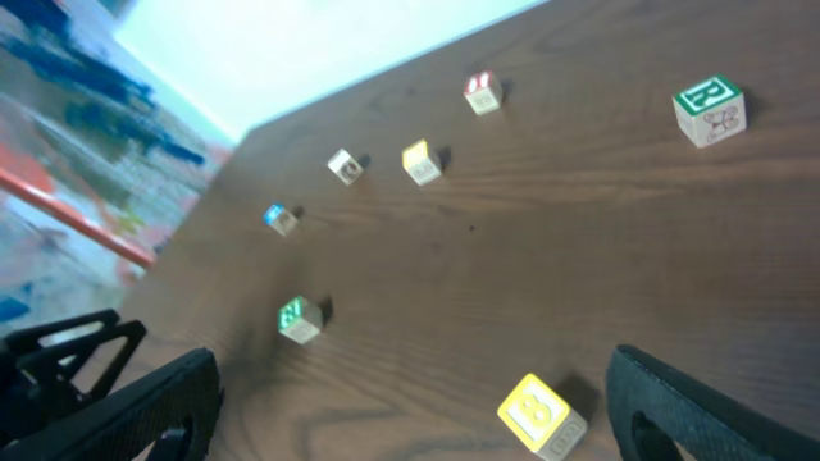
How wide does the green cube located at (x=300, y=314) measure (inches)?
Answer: approx. 1.8 in
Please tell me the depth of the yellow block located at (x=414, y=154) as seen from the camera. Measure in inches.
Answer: approx. 17.3 in
